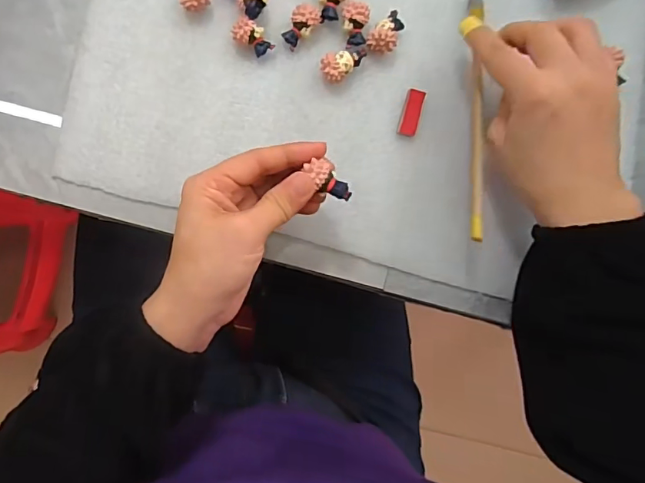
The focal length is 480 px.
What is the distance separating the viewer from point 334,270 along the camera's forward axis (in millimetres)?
348

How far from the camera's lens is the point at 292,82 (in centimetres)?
34.0

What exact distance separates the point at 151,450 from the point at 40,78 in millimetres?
252

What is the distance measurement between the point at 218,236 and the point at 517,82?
0.193 metres

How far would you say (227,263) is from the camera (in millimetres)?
249

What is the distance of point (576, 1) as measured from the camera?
1.267ft

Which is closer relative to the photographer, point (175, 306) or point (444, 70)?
point (175, 306)

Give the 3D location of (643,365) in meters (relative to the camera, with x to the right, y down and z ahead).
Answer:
(0.173, 0.067, 0.300)

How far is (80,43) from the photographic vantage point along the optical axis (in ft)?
1.018

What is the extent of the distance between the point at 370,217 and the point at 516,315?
11.7cm

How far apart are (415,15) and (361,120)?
8.9 centimetres

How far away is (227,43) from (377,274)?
196 mm

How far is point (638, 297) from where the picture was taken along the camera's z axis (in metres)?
0.298

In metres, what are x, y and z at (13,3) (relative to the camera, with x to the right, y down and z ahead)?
(-0.219, -0.169, 0.305)

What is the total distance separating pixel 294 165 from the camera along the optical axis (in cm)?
27.6

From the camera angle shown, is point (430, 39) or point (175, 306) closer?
point (175, 306)

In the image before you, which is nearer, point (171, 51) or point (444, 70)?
point (171, 51)

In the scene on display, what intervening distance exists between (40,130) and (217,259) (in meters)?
0.175

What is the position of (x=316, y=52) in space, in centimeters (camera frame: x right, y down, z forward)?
(-0.6, -13.7, 34.2)

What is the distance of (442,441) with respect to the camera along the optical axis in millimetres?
650

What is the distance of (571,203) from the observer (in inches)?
11.63
